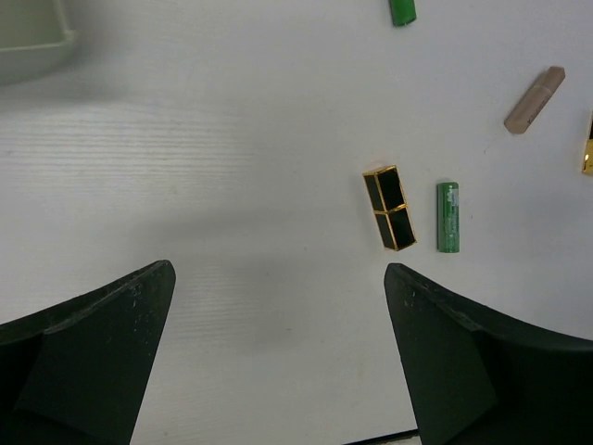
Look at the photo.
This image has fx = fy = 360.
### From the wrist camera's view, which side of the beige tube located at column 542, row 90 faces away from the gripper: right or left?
right

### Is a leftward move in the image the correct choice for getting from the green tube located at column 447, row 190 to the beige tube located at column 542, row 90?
no

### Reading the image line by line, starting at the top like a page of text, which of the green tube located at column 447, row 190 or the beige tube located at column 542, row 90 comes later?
the green tube

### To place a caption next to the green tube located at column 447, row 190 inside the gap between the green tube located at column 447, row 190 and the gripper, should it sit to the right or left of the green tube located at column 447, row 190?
left

